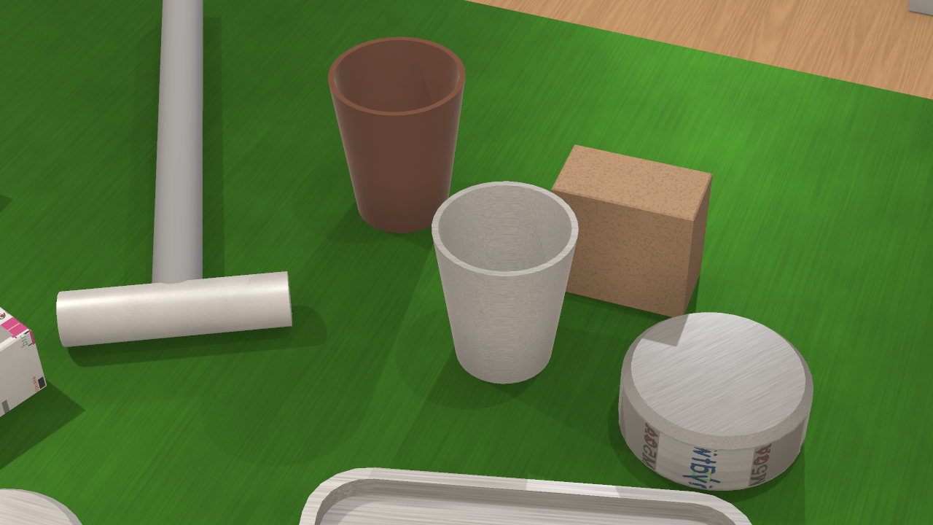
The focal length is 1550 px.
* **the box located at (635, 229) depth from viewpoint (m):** 0.738
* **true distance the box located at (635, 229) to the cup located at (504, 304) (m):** 0.087
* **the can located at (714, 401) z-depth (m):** 0.676
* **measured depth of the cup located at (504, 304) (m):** 0.690
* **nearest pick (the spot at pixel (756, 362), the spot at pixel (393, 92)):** spot at pixel (756, 362)
